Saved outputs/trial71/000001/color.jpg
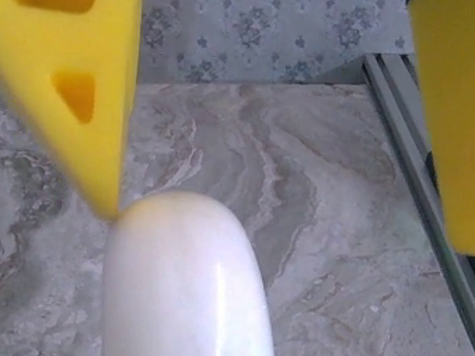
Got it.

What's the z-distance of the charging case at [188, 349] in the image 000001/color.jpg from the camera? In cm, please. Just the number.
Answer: 5.5
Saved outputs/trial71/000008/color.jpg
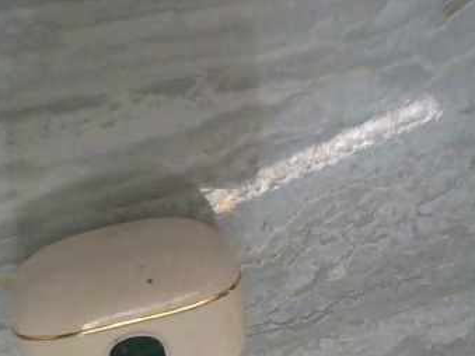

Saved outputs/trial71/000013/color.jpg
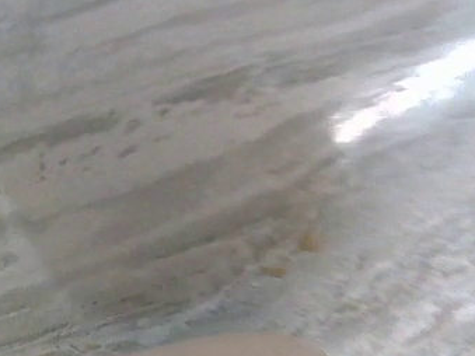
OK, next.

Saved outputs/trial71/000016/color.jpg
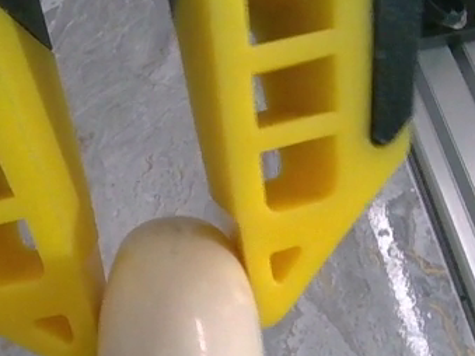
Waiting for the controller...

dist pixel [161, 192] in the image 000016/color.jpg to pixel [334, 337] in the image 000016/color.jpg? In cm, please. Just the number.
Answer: 12.6
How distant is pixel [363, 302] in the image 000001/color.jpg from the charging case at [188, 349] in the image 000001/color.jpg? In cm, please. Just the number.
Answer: 33.7
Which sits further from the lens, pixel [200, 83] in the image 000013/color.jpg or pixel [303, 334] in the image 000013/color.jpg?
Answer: pixel [303, 334] in the image 000013/color.jpg
